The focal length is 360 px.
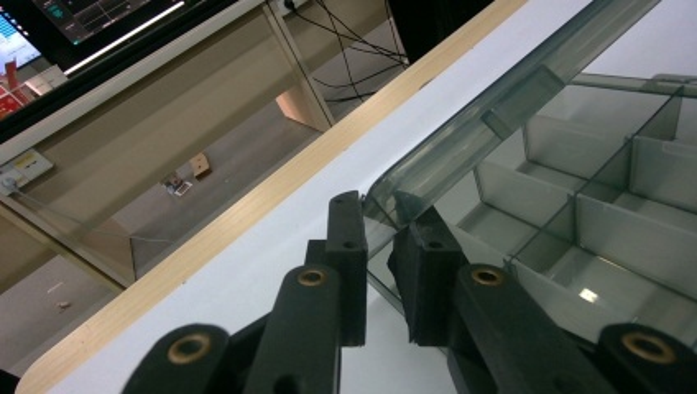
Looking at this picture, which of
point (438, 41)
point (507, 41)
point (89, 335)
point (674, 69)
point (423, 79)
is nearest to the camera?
point (674, 69)

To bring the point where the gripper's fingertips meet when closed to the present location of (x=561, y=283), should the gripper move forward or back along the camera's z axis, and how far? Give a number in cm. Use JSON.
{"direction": "forward", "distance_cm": 7.1}

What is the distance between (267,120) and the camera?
242.4 cm

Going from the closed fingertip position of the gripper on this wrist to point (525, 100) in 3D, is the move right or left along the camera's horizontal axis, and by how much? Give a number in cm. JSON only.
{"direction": "right", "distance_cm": 3.5}

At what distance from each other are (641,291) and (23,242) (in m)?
1.693

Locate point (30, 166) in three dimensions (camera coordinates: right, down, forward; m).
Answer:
(-1.099, -0.107, 1.222)

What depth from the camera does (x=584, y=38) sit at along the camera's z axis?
91 mm

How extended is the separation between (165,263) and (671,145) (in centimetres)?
44.0

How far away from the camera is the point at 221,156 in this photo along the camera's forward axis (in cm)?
228.9

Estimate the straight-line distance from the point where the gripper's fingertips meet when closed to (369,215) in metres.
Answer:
0.019

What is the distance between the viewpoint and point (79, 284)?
1.787 metres

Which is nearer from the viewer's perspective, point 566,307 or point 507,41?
point 566,307

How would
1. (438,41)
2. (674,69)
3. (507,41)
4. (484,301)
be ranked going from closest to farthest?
(484,301)
(674,69)
(507,41)
(438,41)

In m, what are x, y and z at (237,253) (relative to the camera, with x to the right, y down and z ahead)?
(-0.101, 0.051, 0.323)

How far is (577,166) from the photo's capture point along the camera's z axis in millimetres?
221

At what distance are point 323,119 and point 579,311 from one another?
5.823ft

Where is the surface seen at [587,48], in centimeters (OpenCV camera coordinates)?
(6.2, -3.8, 9.1)

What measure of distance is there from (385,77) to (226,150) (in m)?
1.117

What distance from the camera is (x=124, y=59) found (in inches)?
35.30

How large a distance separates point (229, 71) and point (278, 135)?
69.1cm

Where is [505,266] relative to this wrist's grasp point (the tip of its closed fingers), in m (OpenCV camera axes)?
(0.063, 0.025, 0.051)

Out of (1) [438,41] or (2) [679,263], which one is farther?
(1) [438,41]

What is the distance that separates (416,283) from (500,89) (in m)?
0.054

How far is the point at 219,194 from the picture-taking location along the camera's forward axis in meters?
1.927

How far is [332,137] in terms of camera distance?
453mm

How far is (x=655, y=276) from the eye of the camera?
16.5cm
